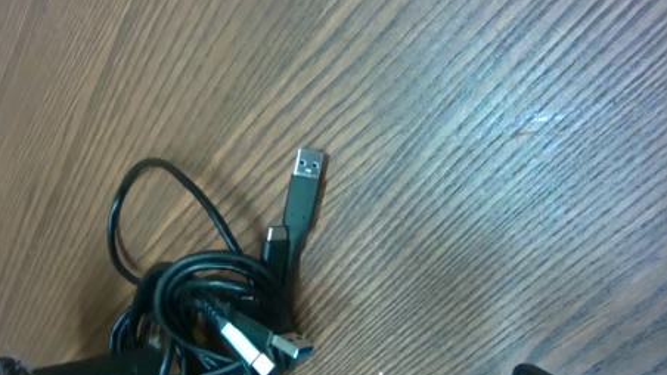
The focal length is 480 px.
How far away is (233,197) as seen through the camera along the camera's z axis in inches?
10.10

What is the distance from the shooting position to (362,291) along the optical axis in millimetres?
223

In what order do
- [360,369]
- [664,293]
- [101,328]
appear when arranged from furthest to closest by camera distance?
[101,328] → [360,369] → [664,293]

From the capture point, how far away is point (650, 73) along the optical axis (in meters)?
0.177

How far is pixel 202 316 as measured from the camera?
9.25 inches

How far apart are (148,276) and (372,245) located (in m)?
0.129

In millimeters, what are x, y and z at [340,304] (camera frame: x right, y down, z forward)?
(3, 56, 228)

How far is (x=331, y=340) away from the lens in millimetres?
230

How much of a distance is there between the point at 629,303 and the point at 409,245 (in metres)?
0.080

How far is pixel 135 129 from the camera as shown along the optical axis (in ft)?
0.961

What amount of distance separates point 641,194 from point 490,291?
0.062 meters

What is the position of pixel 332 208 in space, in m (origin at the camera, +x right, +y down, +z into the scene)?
(-0.001, 0.010, 0.230)

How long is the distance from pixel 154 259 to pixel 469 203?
7.47 inches

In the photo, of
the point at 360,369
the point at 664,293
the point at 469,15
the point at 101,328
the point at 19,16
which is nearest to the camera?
the point at 664,293

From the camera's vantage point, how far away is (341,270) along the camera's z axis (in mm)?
228

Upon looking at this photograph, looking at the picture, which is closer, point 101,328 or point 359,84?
point 359,84

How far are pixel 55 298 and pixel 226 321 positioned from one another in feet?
0.655

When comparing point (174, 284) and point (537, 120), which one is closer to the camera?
point (537, 120)

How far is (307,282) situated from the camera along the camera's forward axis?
0.236m

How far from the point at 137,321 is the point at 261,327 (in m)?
0.093

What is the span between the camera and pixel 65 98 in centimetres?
32.7

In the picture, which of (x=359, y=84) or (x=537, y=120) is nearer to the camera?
(x=537, y=120)

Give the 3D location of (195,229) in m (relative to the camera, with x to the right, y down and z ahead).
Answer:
(-0.080, 0.024, 0.270)
